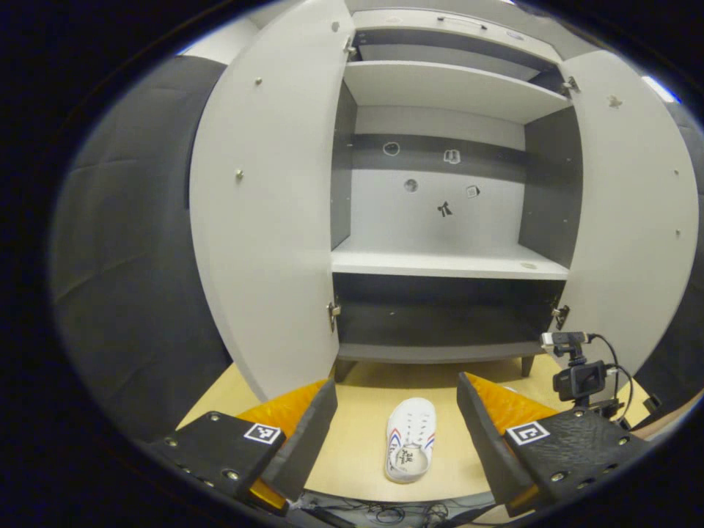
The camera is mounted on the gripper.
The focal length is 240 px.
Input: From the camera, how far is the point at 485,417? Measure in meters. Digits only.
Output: 0.073
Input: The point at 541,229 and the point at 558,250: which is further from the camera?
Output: point at 541,229
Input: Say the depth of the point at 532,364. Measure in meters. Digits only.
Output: 0.378
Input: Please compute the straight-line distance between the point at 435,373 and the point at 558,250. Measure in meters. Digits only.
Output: 0.434
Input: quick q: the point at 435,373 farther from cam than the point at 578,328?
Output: Yes
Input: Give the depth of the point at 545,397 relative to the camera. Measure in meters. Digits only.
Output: 0.302
